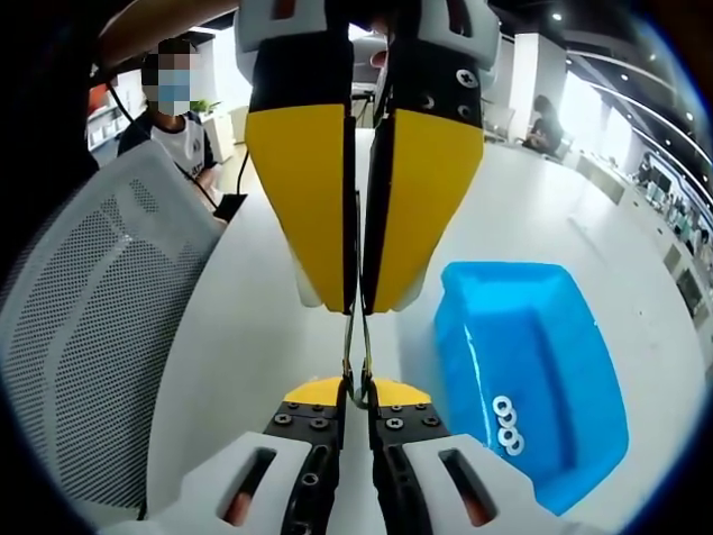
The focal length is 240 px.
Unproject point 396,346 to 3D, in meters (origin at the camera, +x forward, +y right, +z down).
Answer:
(0.160, 0.028, 0.056)

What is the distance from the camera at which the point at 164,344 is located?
16.7cm

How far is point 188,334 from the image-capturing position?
0.16m

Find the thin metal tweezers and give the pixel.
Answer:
(359, 344)

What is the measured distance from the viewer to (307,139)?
1.60 inches

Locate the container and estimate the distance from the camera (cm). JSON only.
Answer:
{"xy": [526, 280], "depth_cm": 14.6}

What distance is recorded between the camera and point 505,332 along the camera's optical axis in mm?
158

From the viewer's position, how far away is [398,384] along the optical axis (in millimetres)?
94

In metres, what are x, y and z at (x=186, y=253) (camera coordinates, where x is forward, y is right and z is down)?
(0.216, -0.189, -0.017)

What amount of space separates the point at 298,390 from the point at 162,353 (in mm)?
183

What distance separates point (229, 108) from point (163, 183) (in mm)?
4043

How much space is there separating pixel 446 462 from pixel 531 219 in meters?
0.37

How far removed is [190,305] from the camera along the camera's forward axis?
18.2 centimetres

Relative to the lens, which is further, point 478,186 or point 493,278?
point 478,186

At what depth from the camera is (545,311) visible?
156 mm

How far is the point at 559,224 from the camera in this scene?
29.0cm

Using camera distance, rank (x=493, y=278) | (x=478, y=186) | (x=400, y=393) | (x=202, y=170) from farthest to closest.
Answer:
1. (x=202, y=170)
2. (x=478, y=186)
3. (x=493, y=278)
4. (x=400, y=393)

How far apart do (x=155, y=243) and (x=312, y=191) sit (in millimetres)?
240

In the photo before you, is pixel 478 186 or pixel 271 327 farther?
pixel 478 186
